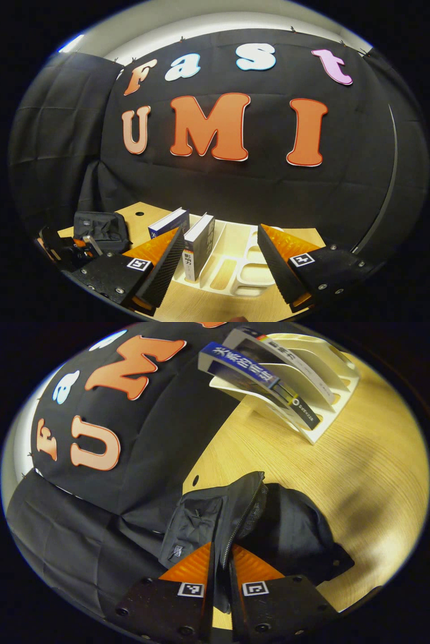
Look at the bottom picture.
**Would you say the black fabric schoolbag seen at (287, 527) sits under 2.6 inches away from the camera?
a. No b. Yes**
a

**Roughly how far is the black fabric schoolbag seen at (287, 527) from the point at (186, 505) in the actual scene?
a. 16.8 inches b. 24.3 inches c. 11.7 inches d. 35.1 inches**
c

**Find the distance between the point at (187, 419) and the point at (318, 421).
a. 74.2 inches b. 19.5 inches c. 38.1 inches**
b

**Tell which is farther away: the point at (186, 505) or the point at (187, 419).
a. the point at (187, 419) b. the point at (186, 505)**
a

**How far is the point at (316, 449) from where the picture was taken?
a. 14.5 inches b. 26.2 inches c. 8.1 inches**
c

**The point at (138, 512) closer than the point at (318, 421)?
a. No b. Yes**
a

**Please compute the straight-line distance between the point at (153, 435) and the point at (226, 427).
a. 12.4 inches b. 21.9 inches c. 38.7 inches**
a

